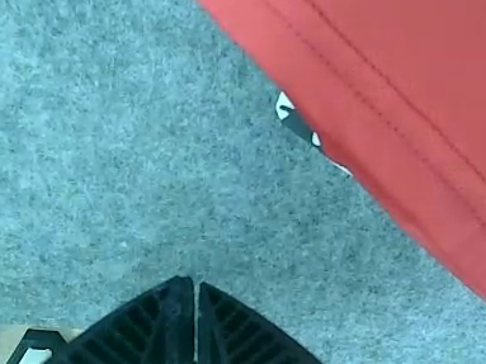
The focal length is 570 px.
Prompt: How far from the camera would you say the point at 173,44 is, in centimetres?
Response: I'd say 19.2cm.

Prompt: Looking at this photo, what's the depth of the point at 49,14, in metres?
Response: Close to 0.189m.

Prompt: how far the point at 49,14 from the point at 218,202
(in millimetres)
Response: 86mm

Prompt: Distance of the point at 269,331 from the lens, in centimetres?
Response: 11.2cm from the camera.

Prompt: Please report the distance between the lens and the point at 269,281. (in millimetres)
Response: Estimated at 229mm.

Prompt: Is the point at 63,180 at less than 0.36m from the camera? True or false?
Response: true

